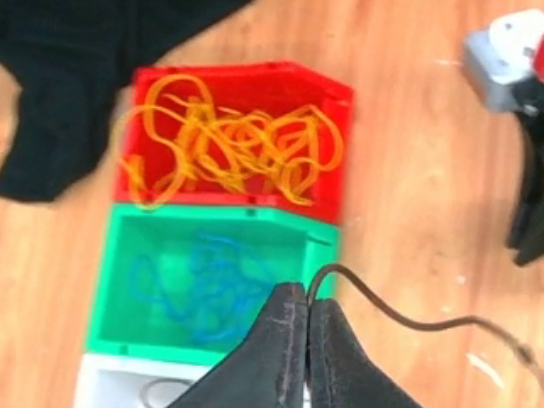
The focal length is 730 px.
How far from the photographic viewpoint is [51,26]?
666 mm

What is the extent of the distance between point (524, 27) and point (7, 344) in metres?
0.544

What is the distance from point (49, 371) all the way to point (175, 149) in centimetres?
23.7

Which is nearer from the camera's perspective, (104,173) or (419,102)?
(419,102)

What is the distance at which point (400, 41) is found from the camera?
2.124 feet

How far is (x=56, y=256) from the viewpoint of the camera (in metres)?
0.701

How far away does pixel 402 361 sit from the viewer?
1.864 feet

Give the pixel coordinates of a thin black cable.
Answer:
(427, 327)

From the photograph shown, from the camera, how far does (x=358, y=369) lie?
9.9cm

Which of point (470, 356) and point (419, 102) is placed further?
point (419, 102)

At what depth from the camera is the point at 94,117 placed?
68.4 centimetres

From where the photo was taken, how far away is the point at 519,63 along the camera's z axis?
0.348 m

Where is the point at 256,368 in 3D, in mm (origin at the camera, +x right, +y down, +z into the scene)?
(-2, 22, 99)

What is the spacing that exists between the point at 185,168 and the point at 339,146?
0.128 metres

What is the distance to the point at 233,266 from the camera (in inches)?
24.96

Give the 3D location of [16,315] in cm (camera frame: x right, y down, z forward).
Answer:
(-23.9, 10.5, 69.8)

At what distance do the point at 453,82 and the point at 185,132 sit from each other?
233 millimetres

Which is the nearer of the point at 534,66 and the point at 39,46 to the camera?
the point at 534,66
